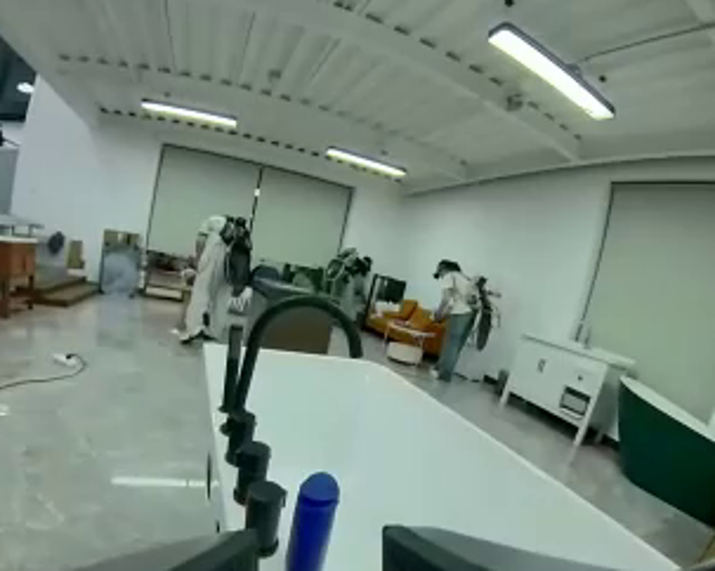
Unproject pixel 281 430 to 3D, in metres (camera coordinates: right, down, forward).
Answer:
(-0.280, 0.537, 1.226)

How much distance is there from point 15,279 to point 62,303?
2.486 ft

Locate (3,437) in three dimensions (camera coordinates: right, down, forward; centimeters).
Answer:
(-150.4, 57.3, 99.6)

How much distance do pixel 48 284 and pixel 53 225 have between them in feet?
4.000

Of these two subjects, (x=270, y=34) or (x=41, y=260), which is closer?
(x=270, y=34)

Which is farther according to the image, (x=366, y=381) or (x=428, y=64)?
(x=428, y=64)

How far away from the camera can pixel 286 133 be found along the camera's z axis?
5.061 m

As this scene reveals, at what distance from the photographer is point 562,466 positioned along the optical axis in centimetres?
215.6

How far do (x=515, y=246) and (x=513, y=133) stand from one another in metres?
1.364

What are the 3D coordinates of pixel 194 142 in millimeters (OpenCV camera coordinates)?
(-2292, -2149, 4846)

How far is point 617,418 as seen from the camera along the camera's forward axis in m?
2.794

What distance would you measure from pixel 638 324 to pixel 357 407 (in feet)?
10.310

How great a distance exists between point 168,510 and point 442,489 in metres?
0.937

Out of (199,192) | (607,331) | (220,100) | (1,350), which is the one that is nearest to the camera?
(1,350)

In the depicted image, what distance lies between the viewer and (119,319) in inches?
134.59

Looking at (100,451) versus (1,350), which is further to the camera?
(1,350)

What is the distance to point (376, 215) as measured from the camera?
19.292 ft

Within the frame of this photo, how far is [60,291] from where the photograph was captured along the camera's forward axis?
3.765 m

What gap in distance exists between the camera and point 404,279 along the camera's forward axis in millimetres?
6220

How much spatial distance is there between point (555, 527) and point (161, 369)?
252.1cm

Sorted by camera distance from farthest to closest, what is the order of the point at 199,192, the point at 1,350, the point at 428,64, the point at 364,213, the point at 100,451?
the point at 364,213 > the point at 199,192 > the point at 428,64 > the point at 1,350 > the point at 100,451

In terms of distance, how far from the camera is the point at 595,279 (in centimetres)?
349.0

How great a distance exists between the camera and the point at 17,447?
98.3 cm
